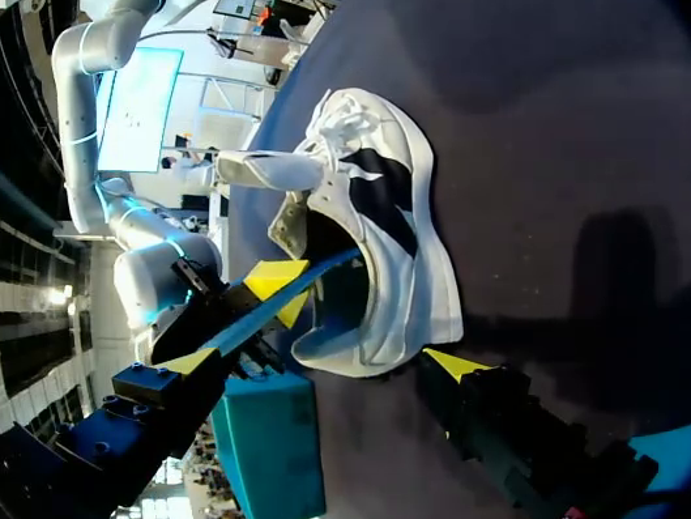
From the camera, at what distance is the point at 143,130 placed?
1.455m

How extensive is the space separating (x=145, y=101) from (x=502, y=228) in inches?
89.96

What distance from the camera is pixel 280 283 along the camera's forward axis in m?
0.175

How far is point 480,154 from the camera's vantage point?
18.7cm

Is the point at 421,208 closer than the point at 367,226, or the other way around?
the point at 367,226

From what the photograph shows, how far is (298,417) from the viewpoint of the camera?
0.378 m

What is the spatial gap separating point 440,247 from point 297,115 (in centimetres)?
41.4

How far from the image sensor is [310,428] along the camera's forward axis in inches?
15.12

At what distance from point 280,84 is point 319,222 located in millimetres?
3552

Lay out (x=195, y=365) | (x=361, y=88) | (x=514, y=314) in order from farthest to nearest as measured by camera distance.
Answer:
(x=361, y=88)
(x=514, y=314)
(x=195, y=365)

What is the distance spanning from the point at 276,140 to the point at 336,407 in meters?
0.544

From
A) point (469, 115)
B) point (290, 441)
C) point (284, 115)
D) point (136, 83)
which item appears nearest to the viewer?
point (469, 115)

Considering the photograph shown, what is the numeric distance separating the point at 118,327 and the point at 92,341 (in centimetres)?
104.8

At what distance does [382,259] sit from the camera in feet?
0.586

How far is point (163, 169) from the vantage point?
3.168 meters

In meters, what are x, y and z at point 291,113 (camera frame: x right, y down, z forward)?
(-0.105, -0.300, 0.502)

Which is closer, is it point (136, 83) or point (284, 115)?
point (284, 115)

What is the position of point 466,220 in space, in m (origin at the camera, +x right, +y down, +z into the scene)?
(0.096, -0.030, 0.202)

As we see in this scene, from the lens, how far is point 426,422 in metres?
0.221

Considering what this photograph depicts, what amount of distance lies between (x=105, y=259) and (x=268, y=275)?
8.121 m

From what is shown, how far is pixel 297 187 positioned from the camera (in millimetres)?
179

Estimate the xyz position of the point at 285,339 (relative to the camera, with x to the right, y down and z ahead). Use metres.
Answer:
(-0.110, 0.150, 0.495)

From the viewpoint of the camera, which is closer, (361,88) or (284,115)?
(361,88)
